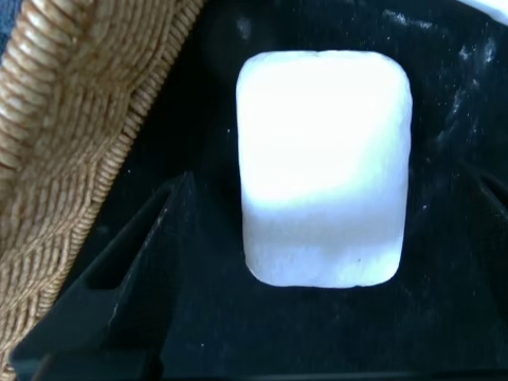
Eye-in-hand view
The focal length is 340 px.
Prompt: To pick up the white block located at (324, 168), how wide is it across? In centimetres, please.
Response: 6

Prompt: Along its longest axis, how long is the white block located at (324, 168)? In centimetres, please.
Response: 8

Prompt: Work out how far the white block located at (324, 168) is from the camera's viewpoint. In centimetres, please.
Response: 12

